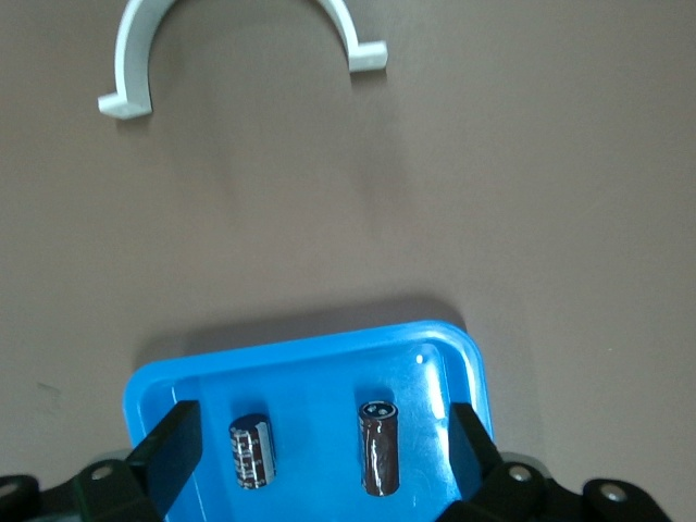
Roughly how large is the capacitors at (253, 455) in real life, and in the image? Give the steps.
Physical span ≈ 5.4 cm
Edge pixels: (248, 414), (257, 489)
Apparent span = √((257 − 248)² + (489 − 414)²) = 76 px
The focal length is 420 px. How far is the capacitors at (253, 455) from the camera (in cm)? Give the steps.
Depth = focal length × physical span / apparent span = 420 × 5.4 / 76 = 29.8 cm
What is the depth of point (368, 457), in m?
0.306
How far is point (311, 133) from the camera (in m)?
0.303
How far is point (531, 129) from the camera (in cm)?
29.3
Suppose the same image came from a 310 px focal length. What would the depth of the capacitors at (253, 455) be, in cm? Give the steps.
Depth = focal length × physical span / apparent span = 310 × 5.4 / 76 = 22.0 cm
